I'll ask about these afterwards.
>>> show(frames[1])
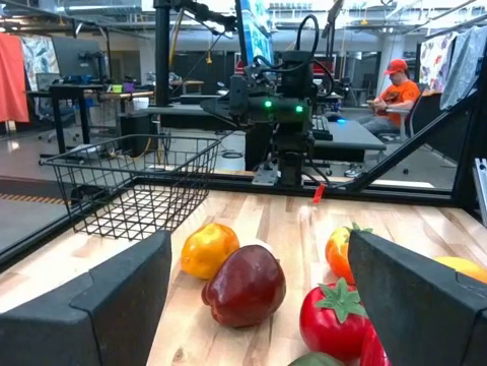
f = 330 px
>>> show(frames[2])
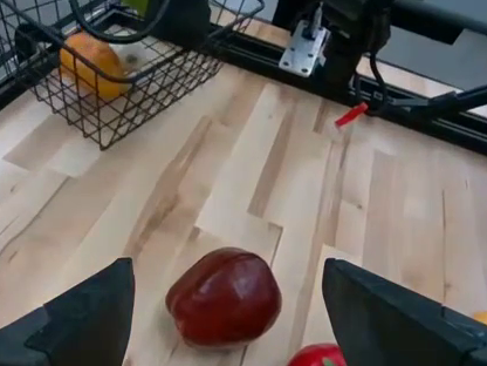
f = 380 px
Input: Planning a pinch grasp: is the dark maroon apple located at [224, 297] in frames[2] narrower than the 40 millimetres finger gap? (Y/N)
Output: N
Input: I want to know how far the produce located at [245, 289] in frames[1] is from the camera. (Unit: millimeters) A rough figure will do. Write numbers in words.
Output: three hundred twenty-one millimetres
